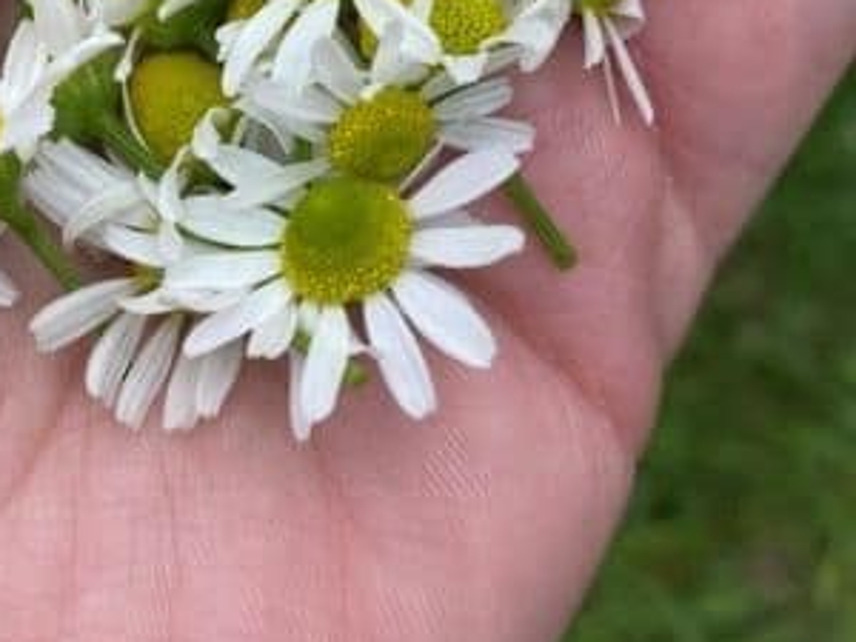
Length of the white flower with yellow center @ (343,275) (cm)? Reply in plain English. 2.5cm, roughly.
